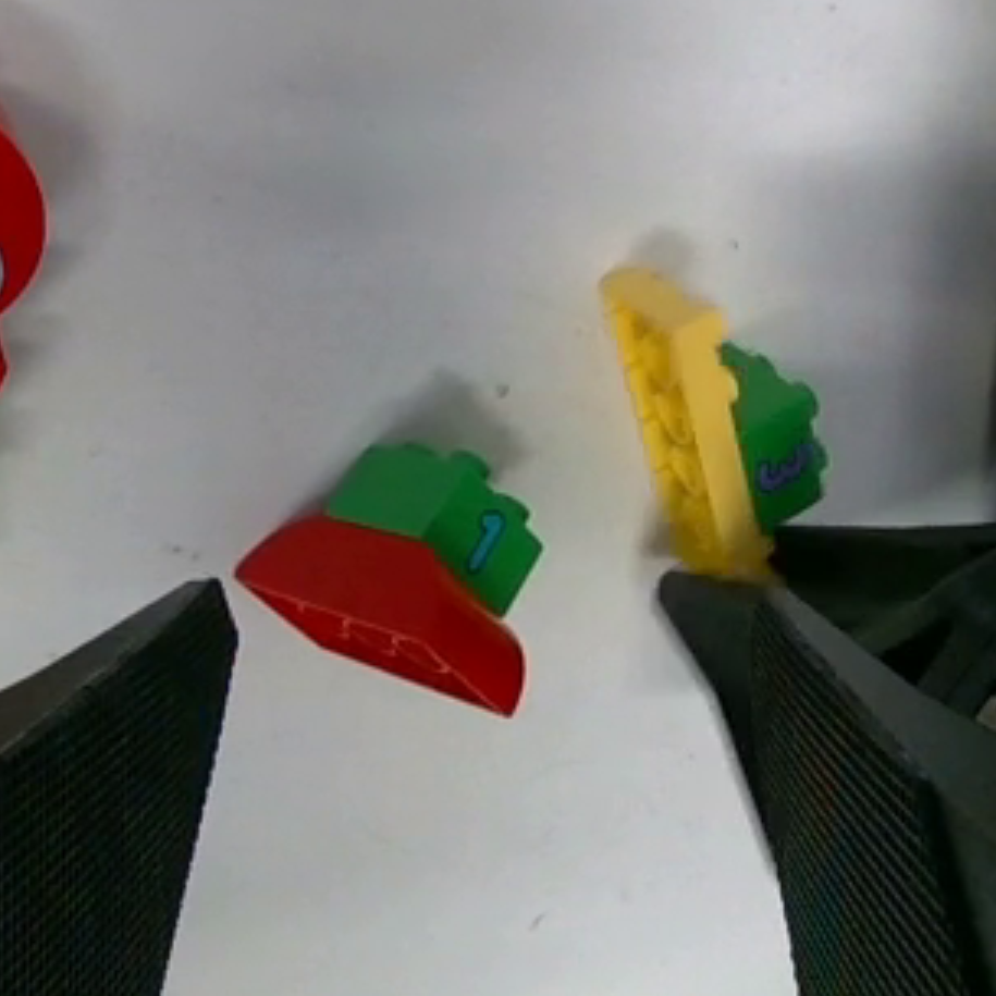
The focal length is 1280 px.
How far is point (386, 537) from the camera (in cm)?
25.6
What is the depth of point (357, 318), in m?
0.264
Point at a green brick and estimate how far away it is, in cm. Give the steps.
Position in the image: (403, 491)
Opposite edges: (361, 461), (532, 563)
Apparent size = √((532 − 361)² + (563 − 461)²) = 199 px
Real size ≈ 4.2 cm
Distance from the camera = focal length × real size / apparent size = 1280 × 4.2 / 199 = 27.0 cm
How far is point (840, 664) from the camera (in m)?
0.117
